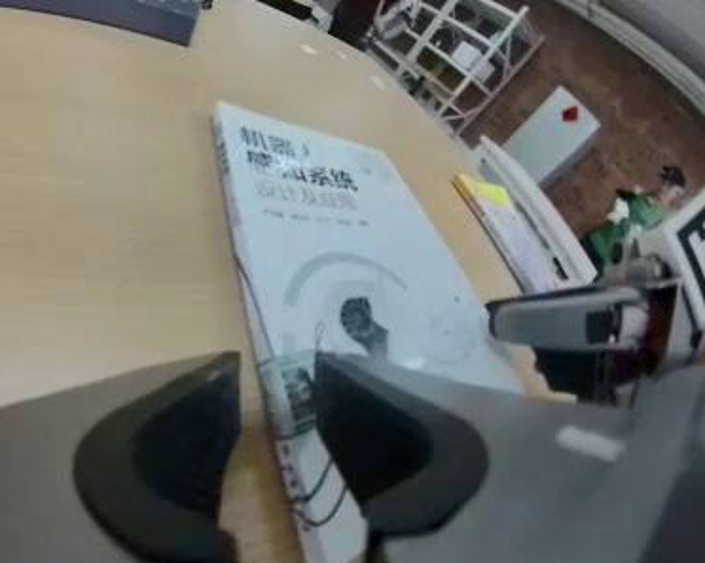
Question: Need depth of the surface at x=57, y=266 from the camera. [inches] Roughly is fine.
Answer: Looks like 3 inches.

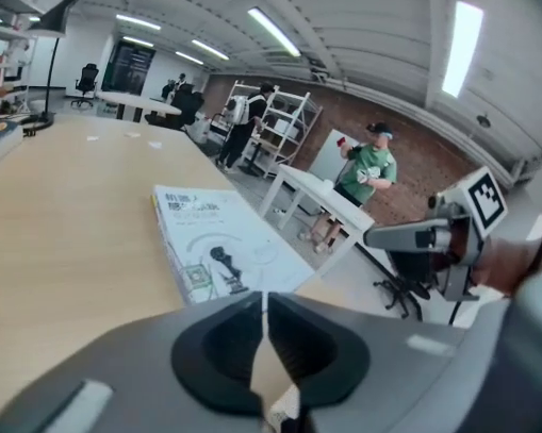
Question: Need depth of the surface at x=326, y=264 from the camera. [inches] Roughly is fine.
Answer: Looks like 42 inches.

